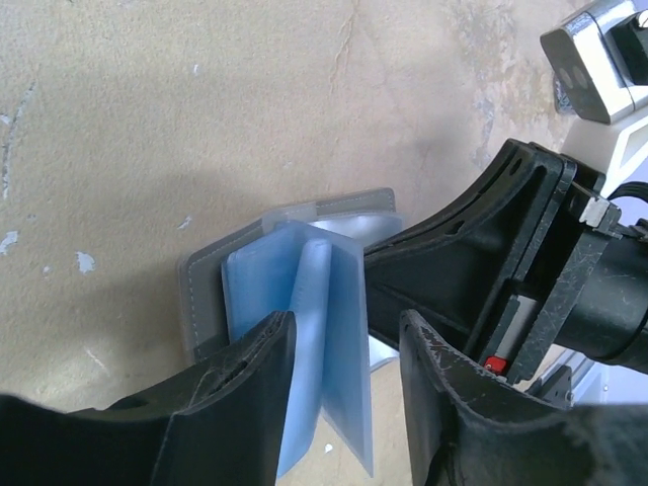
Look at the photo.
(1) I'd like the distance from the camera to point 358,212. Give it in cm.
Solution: The camera is 23.8 cm from point 358,212.
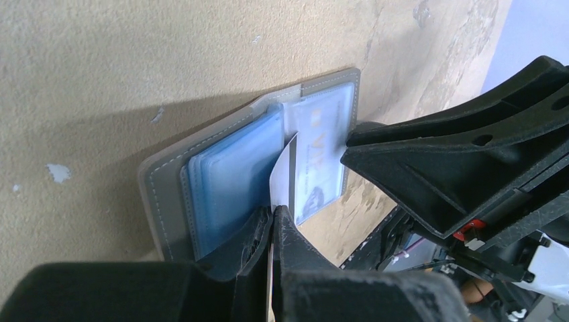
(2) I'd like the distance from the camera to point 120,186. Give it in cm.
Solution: The camera is 10.8 cm from point 120,186.
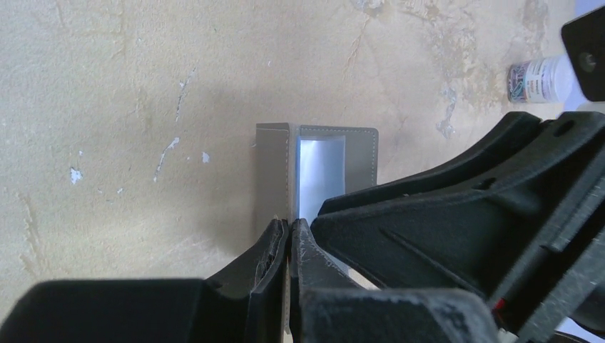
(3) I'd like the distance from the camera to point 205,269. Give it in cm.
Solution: The camera is 21.2 cm from point 205,269.
